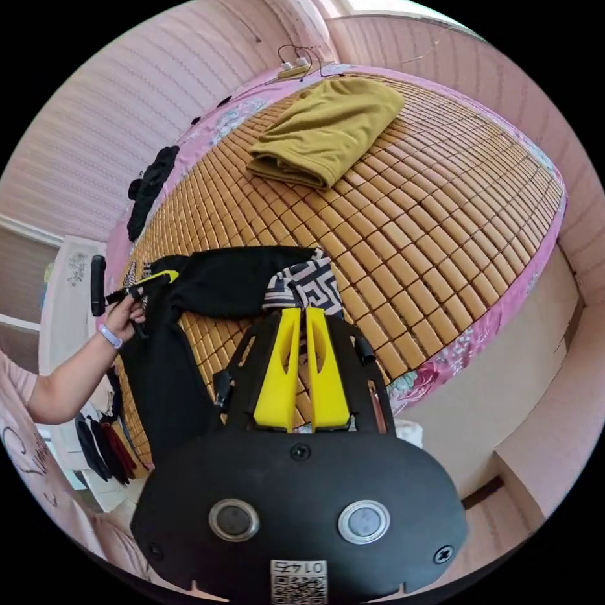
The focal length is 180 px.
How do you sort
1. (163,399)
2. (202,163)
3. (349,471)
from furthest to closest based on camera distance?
(202,163), (163,399), (349,471)

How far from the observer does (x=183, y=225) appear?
15.88 inches

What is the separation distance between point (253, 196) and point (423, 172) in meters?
0.31

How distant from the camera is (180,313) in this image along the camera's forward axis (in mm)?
335

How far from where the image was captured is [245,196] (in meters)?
0.33

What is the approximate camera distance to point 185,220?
1.326 ft

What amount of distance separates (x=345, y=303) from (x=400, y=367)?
0.10 m

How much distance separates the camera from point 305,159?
0.733 feet

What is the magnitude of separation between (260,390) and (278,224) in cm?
27.2

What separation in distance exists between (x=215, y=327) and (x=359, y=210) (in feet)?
0.97

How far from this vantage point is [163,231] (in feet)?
1.48

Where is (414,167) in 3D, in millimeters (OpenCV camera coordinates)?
(179, -217, 214)

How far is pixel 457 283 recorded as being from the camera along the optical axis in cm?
17.4

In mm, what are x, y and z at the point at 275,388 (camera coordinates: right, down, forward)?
(-11, 34, 68)

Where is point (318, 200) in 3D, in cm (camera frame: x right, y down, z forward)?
(2.6, -16.2, 26.4)

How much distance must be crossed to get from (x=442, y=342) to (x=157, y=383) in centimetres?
57.7

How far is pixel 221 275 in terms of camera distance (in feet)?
0.93

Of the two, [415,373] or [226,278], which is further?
[226,278]

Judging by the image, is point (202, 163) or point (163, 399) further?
point (202, 163)

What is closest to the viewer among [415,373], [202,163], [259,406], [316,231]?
[259,406]

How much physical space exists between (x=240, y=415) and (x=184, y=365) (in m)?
0.34

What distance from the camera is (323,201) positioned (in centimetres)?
26.1
